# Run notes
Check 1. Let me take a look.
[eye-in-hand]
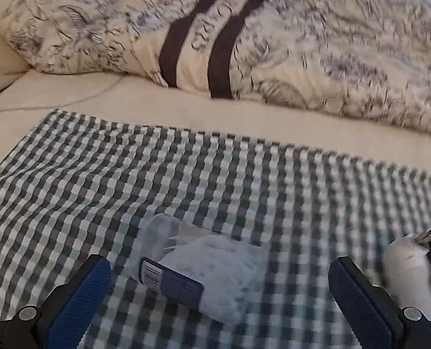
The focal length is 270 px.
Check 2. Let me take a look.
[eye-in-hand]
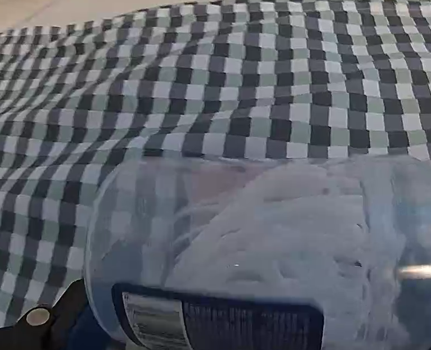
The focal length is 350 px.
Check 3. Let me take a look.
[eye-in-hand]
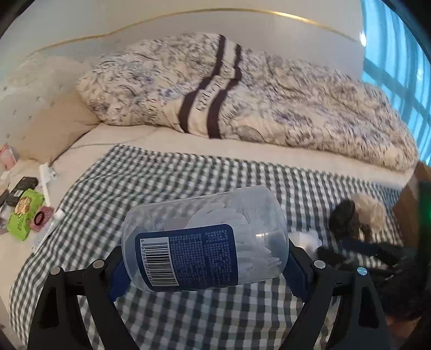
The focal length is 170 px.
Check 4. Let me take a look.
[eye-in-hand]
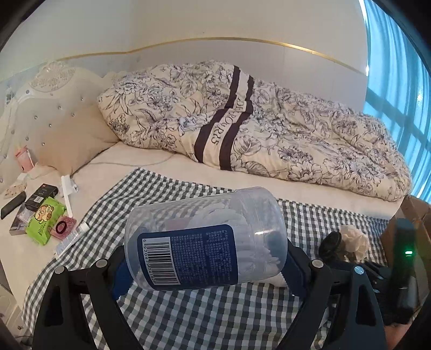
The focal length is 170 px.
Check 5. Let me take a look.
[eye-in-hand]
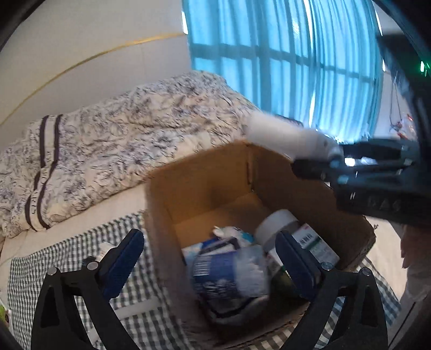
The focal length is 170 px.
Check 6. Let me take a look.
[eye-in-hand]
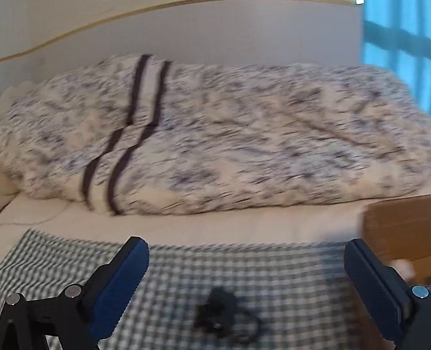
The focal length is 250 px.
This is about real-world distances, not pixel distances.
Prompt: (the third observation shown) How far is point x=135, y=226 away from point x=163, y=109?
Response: 17.7 inches

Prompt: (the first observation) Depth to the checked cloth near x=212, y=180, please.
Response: 11.1 inches

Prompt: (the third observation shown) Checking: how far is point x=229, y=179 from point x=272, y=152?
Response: 6.1 inches

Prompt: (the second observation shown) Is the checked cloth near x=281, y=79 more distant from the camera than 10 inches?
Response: no

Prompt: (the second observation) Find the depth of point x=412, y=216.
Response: 2.9 inches

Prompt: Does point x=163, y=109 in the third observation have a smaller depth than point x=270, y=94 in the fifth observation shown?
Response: yes

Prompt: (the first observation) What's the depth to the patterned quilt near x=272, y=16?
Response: 19.0 inches

